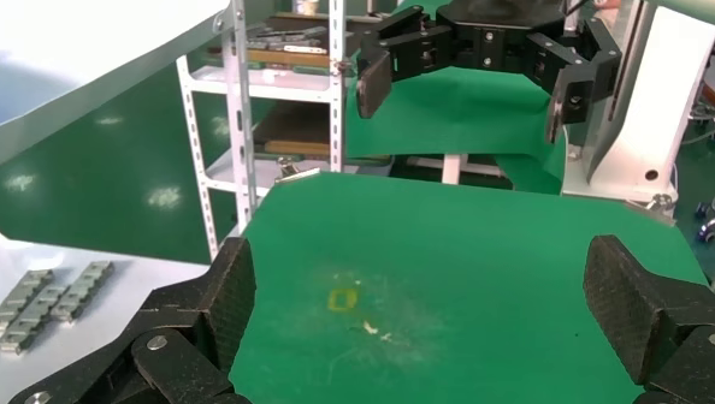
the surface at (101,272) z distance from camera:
29.8 inches.
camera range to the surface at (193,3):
24.0 inches.
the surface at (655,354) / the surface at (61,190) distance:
105.4 inches.
